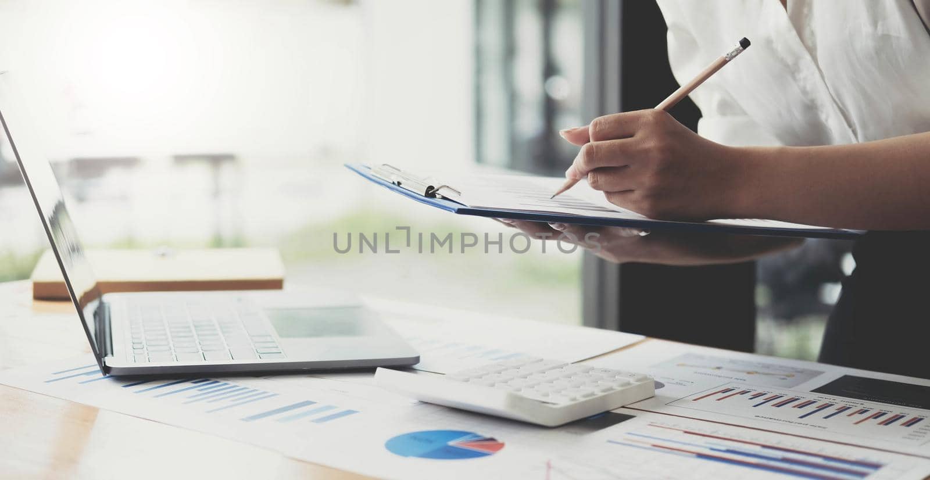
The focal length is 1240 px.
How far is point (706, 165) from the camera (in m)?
0.766
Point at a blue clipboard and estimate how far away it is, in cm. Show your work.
Location: (598, 219)
Edges: (345, 164), (858, 235)
Apparent size = sqrt((858 - 345)**2 + (235 - 164)**2) = 518 px
Real size ~ 31.3 cm
Distance = focal length * real size / apparent size = 1240 * 31.3 / 518 = 74.9 cm
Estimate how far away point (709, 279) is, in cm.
145.4
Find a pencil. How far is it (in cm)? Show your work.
Location: (681, 93)
Edges: (551, 199), (748, 39)
Apparent size = sqrt((748 - 551)**2 + (199 - 39)**2) = 254 px
Real size ~ 16.5 cm
Distance = focal length * real size / apparent size = 1240 * 16.5 / 254 = 80.6 cm
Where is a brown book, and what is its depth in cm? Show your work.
Location: (167, 271)
Edges: (32, 278), (283, 267)
Apparent size = sqrt((283 - 32)**2 + (278 - 267)**2) = 251 px
Real size ~ 23.0 cm
Distance = focal length * real size / apparent size = 1240 * 23.0 / 251 = 113.6 cm
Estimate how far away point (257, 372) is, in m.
0.784
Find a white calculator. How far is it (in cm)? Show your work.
Location: (525, 388)
Edges: (375, 379), (654, 393)
Apparent size = sqrt((654 - 375)**2 + (393 - 379)**2) = 279 px
Real size ~ 15.7 cm
Distance = focal length * real size / apparent size = 1240 * 15.7 / 279 = 69.8 cm
